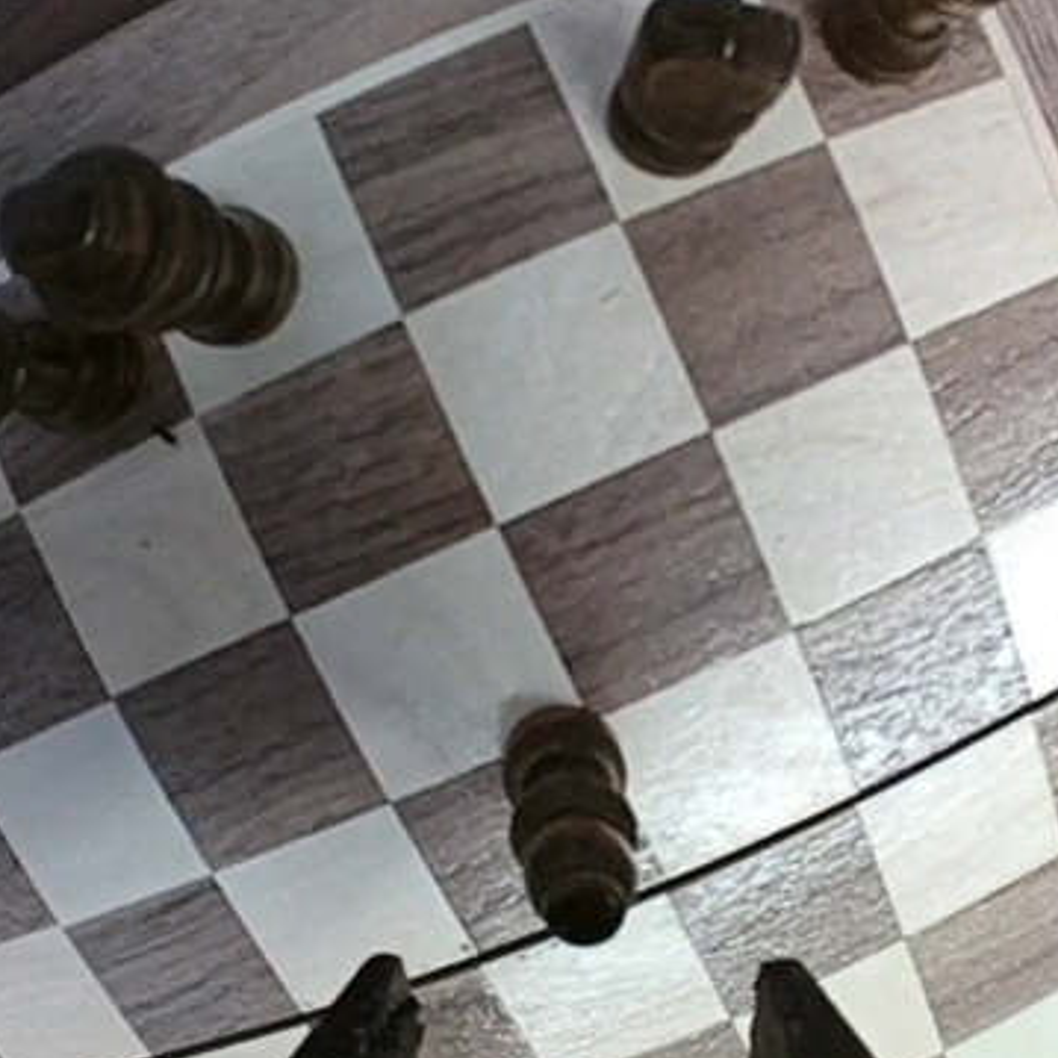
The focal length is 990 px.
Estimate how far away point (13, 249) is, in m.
0.069
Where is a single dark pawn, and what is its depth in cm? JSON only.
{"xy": [570, 823], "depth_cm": 10.1}
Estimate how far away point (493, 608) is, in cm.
13.1
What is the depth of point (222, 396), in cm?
12.5
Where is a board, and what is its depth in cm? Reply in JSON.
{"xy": [579, 375], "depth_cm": 12.8}
